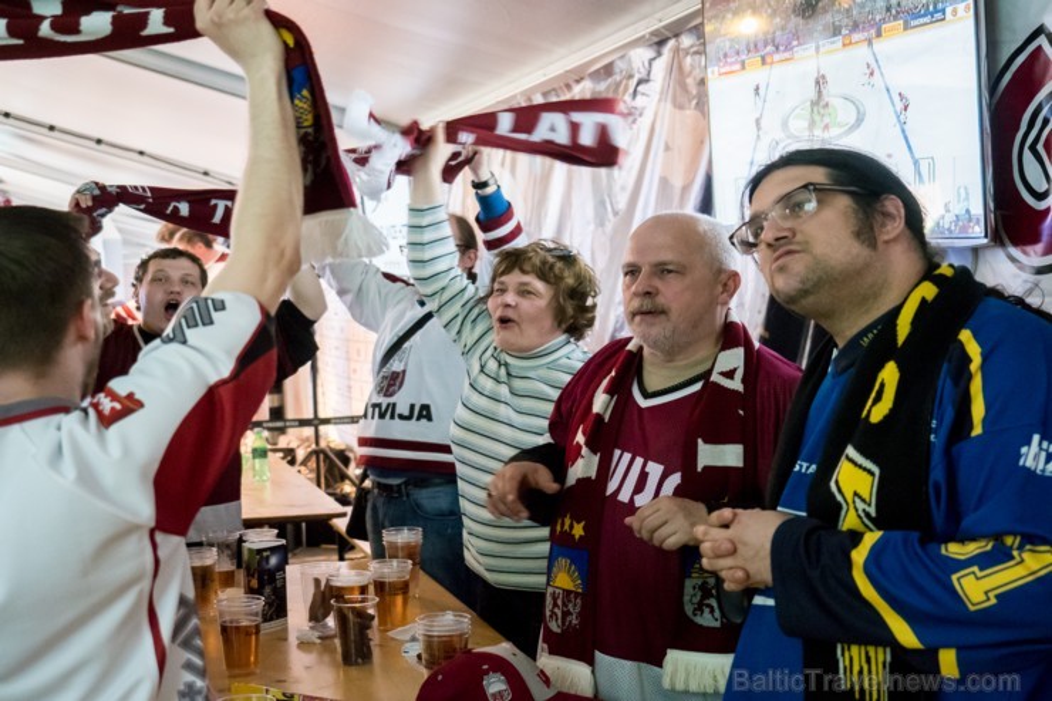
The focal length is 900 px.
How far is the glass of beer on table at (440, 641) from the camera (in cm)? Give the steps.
Endpoints: (433, 612), (433, 670)
Physical span ≈ 11.4 cm
Span in pixels = 670 - 612 = 58 px
Depth = focal length * physical span / span in pixels = 900 * 11.4 / 58 = 176.9 cm
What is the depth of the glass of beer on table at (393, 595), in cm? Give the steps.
Endpoints: (388, 558), (396, 628)
Physical span ≈ 16.7 cm
Span in pixels = sqrt((396 - 388)^2 + (628 - 558)^2) = 70 px
Depth = focal length * physical span / span in pixels = 900 * 16.7 / 70 = 214.7 cm
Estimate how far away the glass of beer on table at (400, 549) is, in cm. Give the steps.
Endpoints: (412, 526), (412, 596)
Physical span ≈ 17.8 cm
Span in pixels = 596 - 526 = 70 px
Depth = focal length * physical span / span in pixels = 900 * 17.8 / 70 = 228.9 cm
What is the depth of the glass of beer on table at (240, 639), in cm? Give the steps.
Endpoints: (239, 592), (239, 675)
Physical span ≈ 16.7 cm
Span in pixels = 675 - 592 = 83 px
Depth = focal length * physical span / span in pixels = 900 * 16.7 / 83 = 181.1 cm
